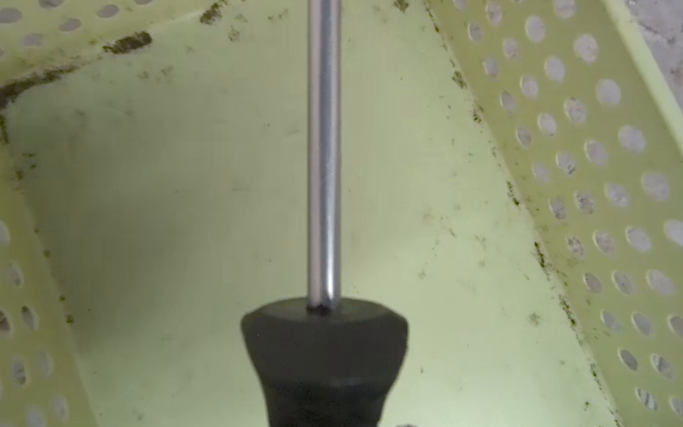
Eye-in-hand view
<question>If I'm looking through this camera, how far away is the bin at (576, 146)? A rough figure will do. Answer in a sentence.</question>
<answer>Looking through the camera, the bin at (576, 146) is about 173 millimetres away.</answer>
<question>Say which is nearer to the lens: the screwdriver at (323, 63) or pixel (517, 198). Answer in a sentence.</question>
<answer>When the screwdriver at (323, 63) and pixel (517, 198) are compared by distance to the camera, the closer is the screwdriver at (323, 63).</answer>
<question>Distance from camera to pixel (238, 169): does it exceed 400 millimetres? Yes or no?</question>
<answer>No</answer>
